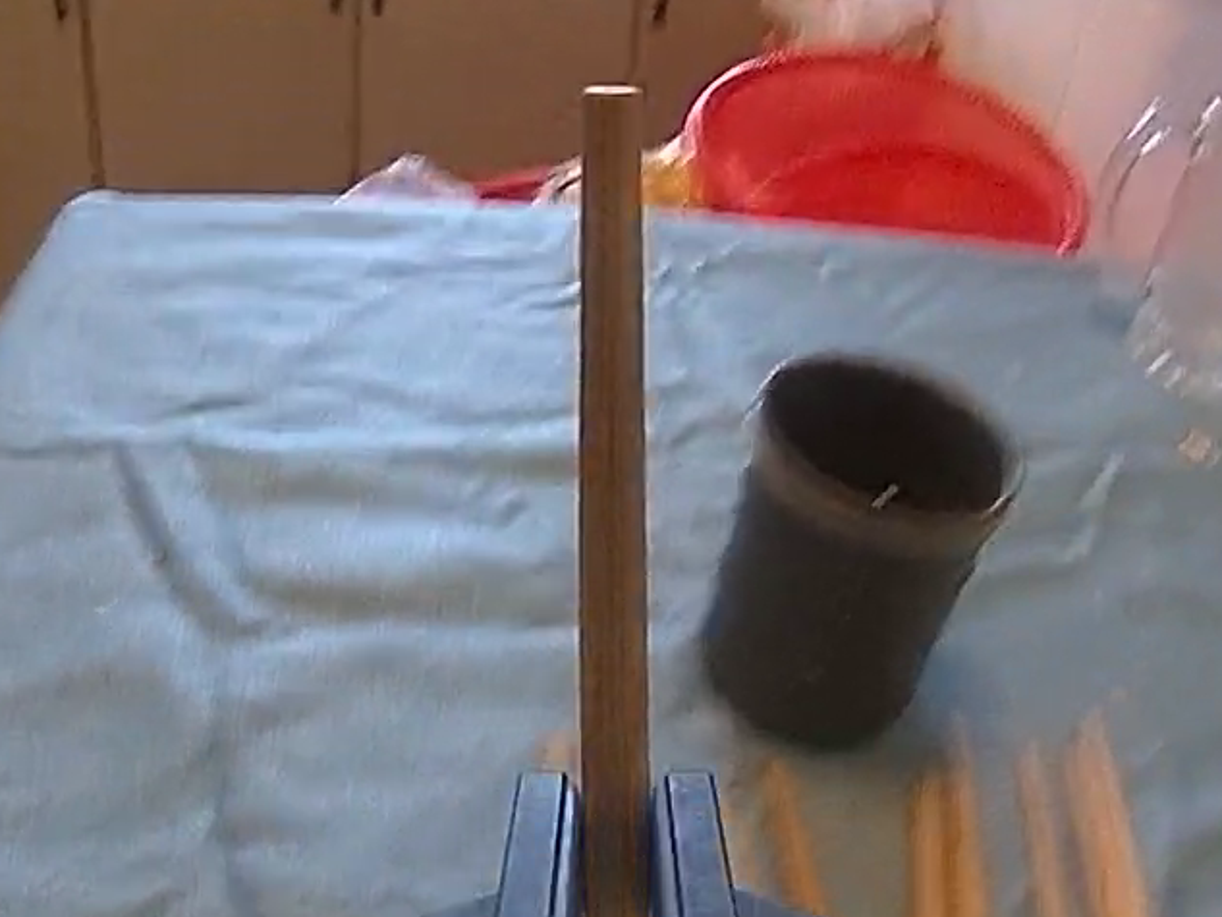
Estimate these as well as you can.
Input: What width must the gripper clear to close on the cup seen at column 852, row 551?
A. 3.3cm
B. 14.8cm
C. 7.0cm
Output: C
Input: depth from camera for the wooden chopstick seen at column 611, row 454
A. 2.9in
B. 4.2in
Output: B
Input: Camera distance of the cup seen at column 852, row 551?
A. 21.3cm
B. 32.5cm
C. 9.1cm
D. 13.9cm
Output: B
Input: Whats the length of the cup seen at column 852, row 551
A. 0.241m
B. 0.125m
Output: B
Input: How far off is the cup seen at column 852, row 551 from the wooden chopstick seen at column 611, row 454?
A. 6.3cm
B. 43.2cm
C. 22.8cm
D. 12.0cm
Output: C
